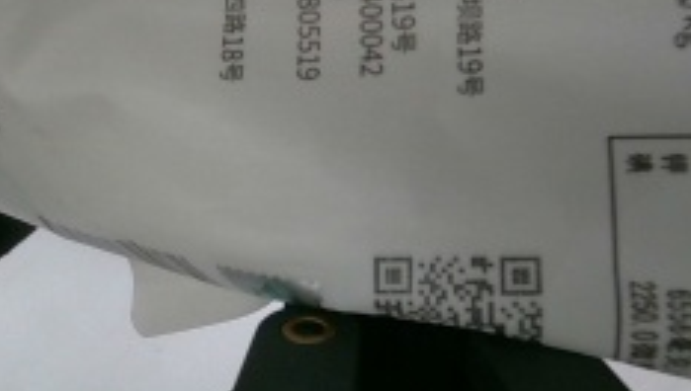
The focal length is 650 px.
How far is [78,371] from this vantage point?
0.273m

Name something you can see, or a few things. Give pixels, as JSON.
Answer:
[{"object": "packet", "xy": [470, 60]}]

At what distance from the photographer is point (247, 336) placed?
0.253m

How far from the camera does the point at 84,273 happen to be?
0.337 m

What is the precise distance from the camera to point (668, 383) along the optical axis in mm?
178

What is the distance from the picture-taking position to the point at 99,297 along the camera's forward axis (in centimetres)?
31.3

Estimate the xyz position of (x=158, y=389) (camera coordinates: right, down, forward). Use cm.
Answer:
(-7.2, 7.5, 24.7)

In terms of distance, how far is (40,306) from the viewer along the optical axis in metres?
0.326

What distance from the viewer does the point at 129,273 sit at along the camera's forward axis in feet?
1.052

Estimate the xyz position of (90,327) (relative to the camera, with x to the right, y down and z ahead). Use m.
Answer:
(-0.119, 0.061, 0.296)

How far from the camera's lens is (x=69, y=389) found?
10.45 inches
